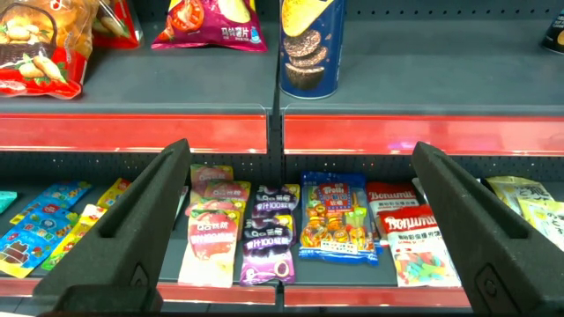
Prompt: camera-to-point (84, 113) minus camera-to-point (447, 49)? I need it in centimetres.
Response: -11.2 cm.

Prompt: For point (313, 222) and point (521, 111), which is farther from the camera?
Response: Point (313, 222).

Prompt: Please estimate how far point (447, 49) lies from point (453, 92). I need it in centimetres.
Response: 13.6 cm.

